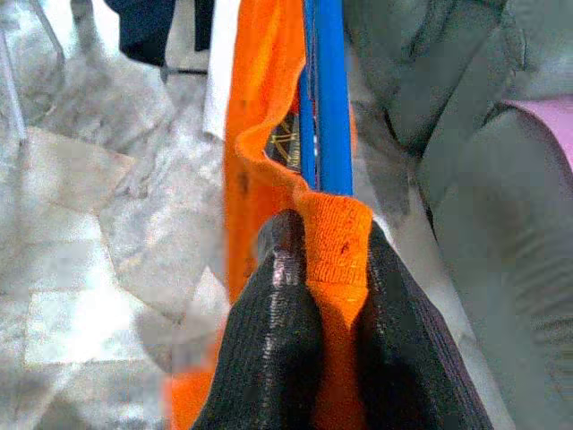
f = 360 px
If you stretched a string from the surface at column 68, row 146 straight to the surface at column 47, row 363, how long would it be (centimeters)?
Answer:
54.9 cm.
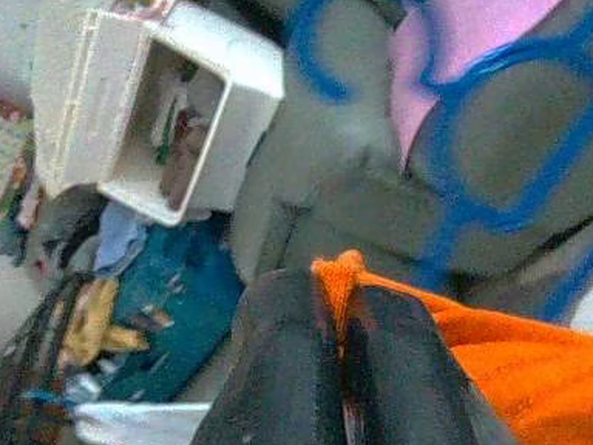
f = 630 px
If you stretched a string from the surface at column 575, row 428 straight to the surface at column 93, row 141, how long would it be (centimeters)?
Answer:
126.9 cm.
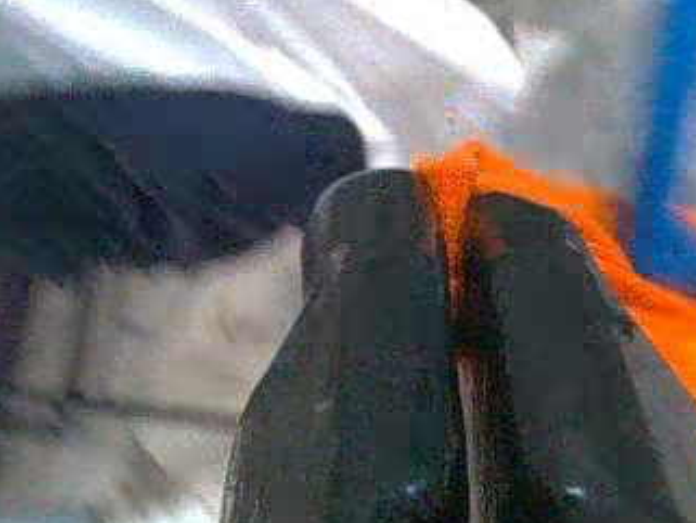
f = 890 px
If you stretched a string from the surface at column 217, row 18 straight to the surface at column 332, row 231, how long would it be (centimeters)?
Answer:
72.2 cm.
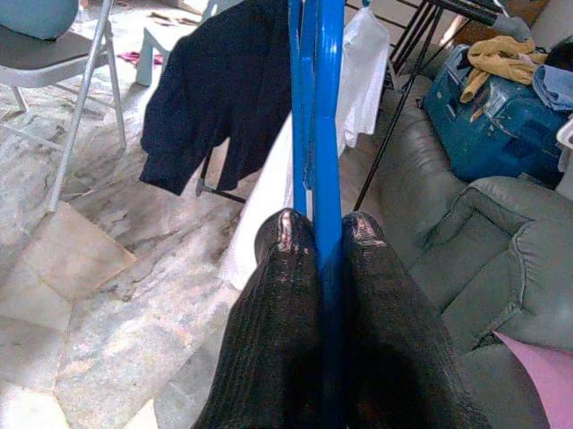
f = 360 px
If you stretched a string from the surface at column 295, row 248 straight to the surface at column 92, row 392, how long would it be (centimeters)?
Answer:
85.4 cm.
